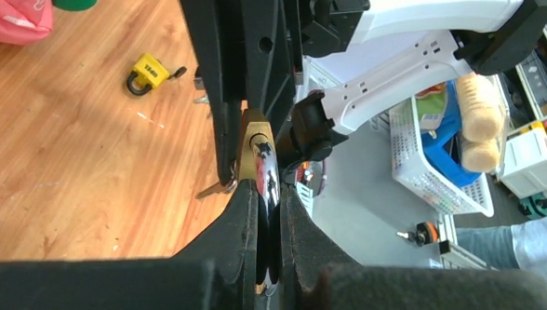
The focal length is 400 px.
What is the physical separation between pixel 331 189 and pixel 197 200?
0.959 ft

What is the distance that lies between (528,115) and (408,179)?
13.359 ft

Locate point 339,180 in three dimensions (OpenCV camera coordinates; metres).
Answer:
(0.127, 0.049, 0.789)

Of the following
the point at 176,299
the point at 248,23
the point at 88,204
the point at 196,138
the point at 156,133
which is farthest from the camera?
the point at 196,138

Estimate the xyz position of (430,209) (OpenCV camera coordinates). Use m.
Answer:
(0.372, 0.130, 0.959)

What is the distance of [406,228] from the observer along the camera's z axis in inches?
33.98

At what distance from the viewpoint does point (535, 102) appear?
4.09m

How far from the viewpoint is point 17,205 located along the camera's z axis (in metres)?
0.42

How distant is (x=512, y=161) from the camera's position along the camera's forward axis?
138.04 inches

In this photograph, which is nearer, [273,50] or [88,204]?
[273,50]

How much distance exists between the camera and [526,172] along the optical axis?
133.89 inches

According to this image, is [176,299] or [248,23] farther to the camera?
[248,23]

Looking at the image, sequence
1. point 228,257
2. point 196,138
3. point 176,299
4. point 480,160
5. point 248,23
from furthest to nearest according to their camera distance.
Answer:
point 480,160 → point 196,138 → point 248,23 → point 228,257 → point 176,299

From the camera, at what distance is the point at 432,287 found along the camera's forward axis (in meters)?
0.03

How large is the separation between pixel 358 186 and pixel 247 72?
0.63m

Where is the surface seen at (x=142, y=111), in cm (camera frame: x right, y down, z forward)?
(-18.7, -6.3, 57.1)

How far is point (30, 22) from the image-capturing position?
419mm

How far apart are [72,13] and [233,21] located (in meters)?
0.45

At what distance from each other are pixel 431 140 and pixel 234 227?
0.86 metres

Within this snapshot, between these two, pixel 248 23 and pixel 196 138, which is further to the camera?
pixel 196 138

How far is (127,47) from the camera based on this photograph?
0.60m

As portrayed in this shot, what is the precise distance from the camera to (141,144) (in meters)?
0.55

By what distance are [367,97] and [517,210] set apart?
374.2 centimetres
